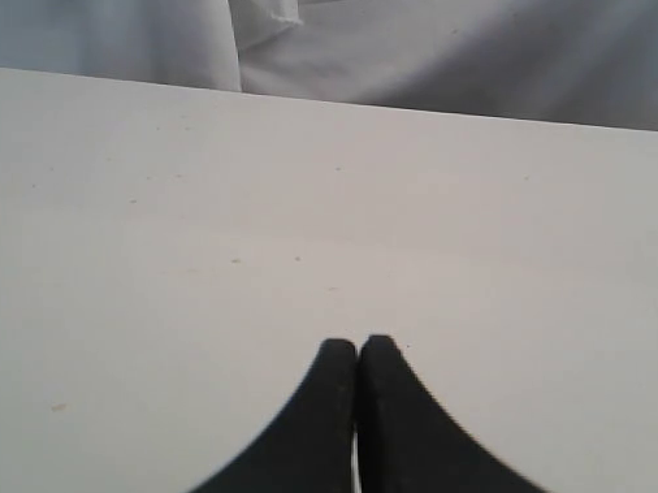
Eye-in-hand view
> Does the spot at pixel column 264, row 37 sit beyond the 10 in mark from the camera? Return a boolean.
true
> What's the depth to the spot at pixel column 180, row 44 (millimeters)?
830 mm, roughly.
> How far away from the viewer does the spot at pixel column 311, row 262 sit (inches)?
17.3 in.
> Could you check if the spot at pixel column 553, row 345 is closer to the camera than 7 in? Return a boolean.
false
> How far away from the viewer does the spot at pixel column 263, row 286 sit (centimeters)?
Around 41.6 cm.
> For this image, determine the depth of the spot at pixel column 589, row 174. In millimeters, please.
I'd estimate 551 mm.
